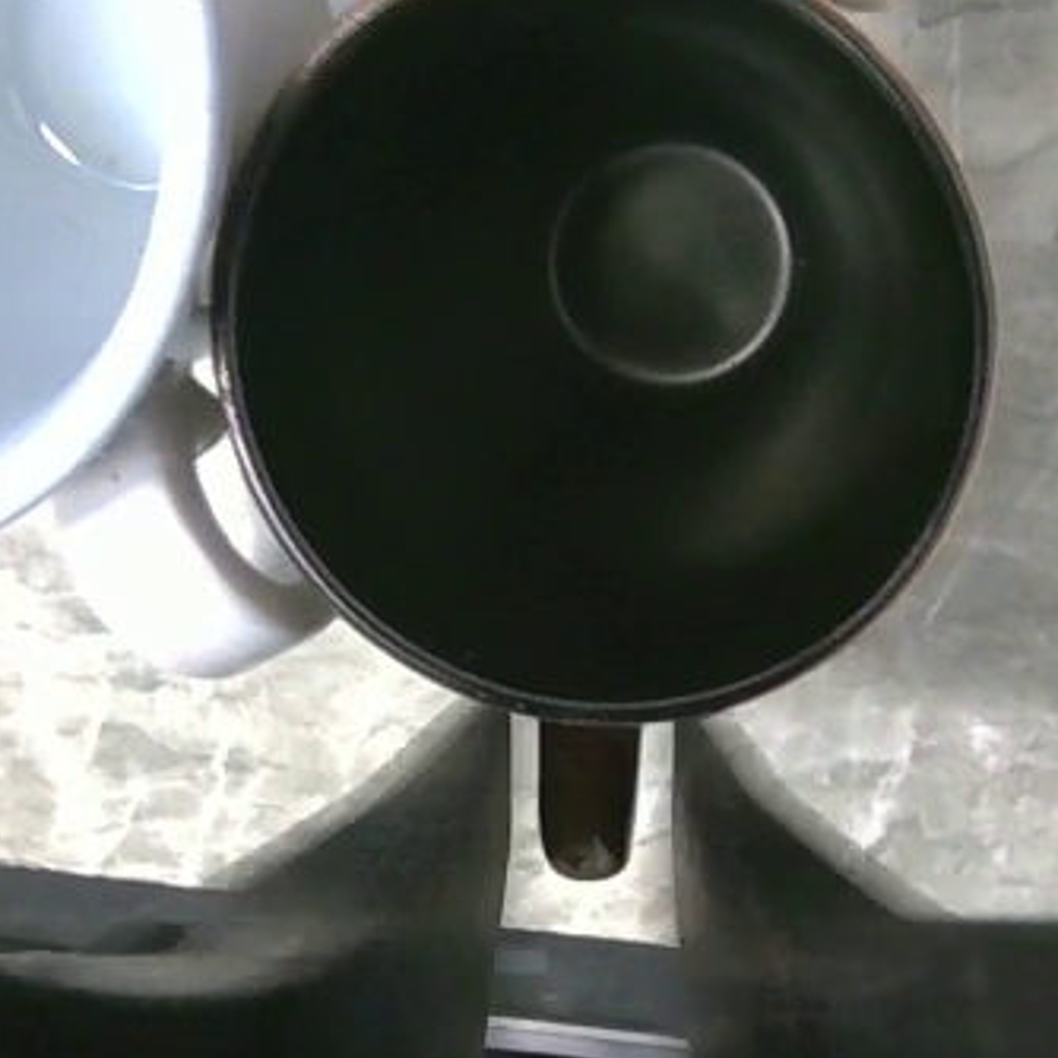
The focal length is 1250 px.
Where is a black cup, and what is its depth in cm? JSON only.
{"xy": [603, 324], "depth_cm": 18.1}
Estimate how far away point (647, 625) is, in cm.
12.4
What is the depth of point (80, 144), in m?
0.186
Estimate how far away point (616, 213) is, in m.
0.176
